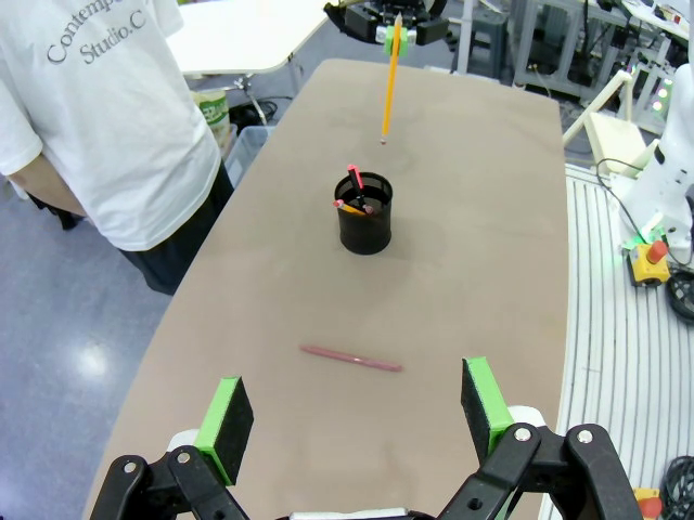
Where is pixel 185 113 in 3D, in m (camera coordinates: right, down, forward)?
(-0.324, -0.303, 0.689)

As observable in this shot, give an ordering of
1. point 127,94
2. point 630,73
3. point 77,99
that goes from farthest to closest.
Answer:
point 630,73 > point 127,94 > point 77,99

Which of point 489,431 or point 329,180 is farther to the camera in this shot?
point 329,180

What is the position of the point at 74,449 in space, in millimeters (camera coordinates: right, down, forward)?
(-1233, 813, 1310)

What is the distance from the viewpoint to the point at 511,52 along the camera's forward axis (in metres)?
2.221

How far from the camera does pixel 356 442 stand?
46.9 centimetres

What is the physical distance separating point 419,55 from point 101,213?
8.799 feet

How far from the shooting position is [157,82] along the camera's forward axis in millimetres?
601

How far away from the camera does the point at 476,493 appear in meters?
0.075

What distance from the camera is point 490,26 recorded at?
200.4 centimetres

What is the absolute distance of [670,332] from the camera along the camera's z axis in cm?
63.4

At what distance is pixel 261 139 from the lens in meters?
2.012

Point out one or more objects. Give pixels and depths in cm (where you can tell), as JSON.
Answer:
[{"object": "pen holder", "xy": [363, 220], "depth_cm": 54.3}, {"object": "yellow pencil", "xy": [390, 80]}, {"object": "reddish-brown pen", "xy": [350, 359], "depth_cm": 52.6}]

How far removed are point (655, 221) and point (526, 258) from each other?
16.26 inches

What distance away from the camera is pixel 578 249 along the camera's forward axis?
2.468 feet

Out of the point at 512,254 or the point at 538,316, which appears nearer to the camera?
the point at 538,316

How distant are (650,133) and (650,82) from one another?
1.464 feet

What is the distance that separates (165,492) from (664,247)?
872 mm
